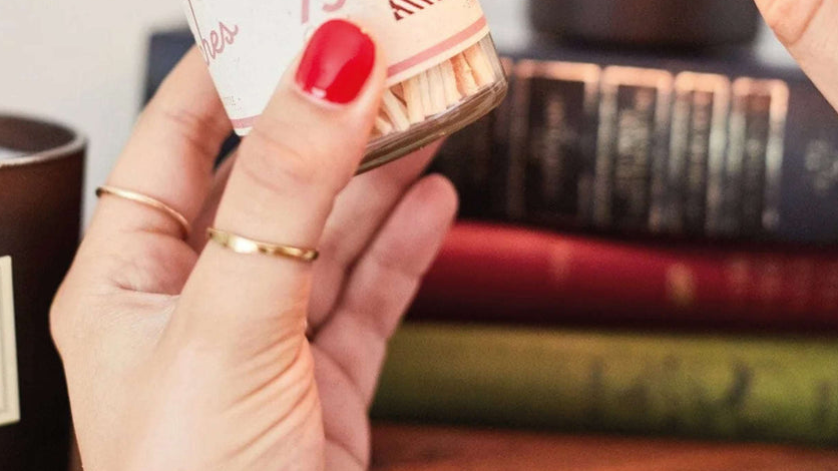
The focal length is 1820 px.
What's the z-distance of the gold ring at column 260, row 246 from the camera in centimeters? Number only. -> 35
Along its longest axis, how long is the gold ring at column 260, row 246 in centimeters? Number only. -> 2
